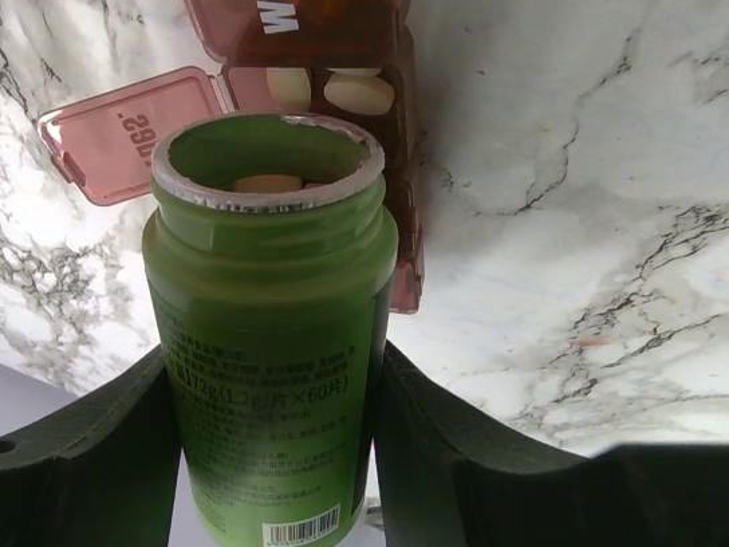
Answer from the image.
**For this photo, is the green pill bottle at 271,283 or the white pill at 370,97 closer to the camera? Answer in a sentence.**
Of the green pill bottle at 271,283 and the white pill at 370,97, the shallower in depth is the green pill bottle.

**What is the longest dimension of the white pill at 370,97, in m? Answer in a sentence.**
The estimated length of the white pill at 370,97 is 0.016m.

